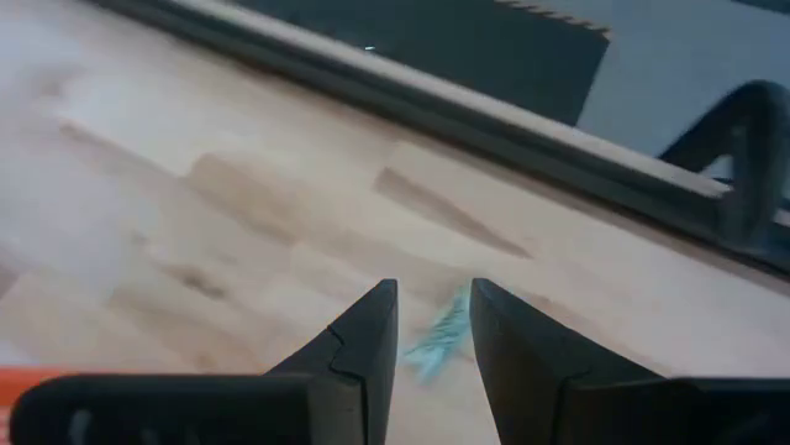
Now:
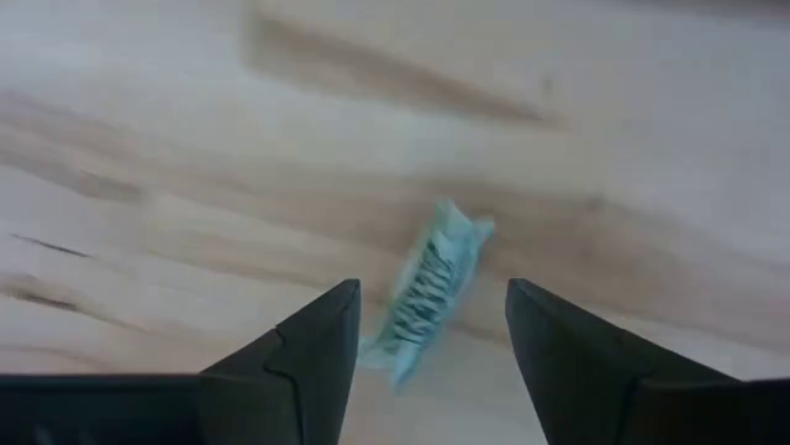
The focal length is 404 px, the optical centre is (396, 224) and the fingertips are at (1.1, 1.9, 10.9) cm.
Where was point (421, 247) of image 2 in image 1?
[450, 304]
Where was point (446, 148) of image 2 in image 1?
[474, 257]
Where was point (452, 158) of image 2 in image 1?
[476, 262]
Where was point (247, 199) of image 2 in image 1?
[354, 256]
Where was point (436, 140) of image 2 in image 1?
[469, 251]
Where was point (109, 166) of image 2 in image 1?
[279, 221]
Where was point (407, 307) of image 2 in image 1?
[437, 331]
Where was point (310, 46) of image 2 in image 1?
[410, 189]
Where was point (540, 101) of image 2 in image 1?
[526, 246]
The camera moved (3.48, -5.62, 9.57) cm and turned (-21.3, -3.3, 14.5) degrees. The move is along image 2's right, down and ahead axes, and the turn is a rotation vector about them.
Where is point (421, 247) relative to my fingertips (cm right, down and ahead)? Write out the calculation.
In image 1: (450, 304)
Lens distortion: small
Corrected for the turn = (450, 304) rotated by (21.3, 3.3, -14.5) degrees = (473, 134)
Parallax in y = 134 - 247 = -113 px
Pixels from centre = 134 - 224 = -90 px
Depth = (focal length * move down - pixels from centre * move ahead) / parallax = (404 * (-5.62) - (-90) * 9.57) / (-113) = (-2270.48 - (-861.3)) / (-113) = -1409.18 / (-113) = 12.5 cm
Right of the camera = (x - centre x) * depth / focal length = (421 - 396) * 12.5 / 404 = 0.8 cm
Down from the camera = (y - centre y) * depth / focal length = (247 - 224) * 12.5 / 404 = 0.7 cm
From the fingertips = (right, down, depth) - fingertips = (0.8, 0.7, 12.5) - (1.1, 1.9, 10.9) = (-0.3, -1.2, 1.6) cm
Between the fingers? no
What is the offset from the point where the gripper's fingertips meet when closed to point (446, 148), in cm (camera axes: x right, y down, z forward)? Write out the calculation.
In image 1: (474, 257)
Lens distortion: small
Corrected for the turn = (474, 257) rotated by (21.3, 3.3, -14.5) degrees = (489, 79)
Parallax in y = 79 - 148 = -69 px
Pixels from centre = 79 - 224 = -145 px
Depth = (focal length * move down - pixels from centre * move ahead) / parallax = (404 * (-5.62) - (-145) * 9.57) / (-69) = (-2270.48 - (-1387.65)) / (-69) = -882.83 / (-69) = 12.8 cm
Right of the camera = (x - centre x) * depth / focal length = (446 - 396) * 12.8 / 404 = 1.6 cm
Down from the camera = (y - centre y) * depth / focal length = (148 - 224) * 12.8 / 404 = -2.4 cm
From the fingertips = (right, down, depth) - fingertips = (1.6, -2.4, 12.8) - (1.1, 1.9, 10.9) = (0.5, -4.3, 1.9) cm
Between the fingers? no
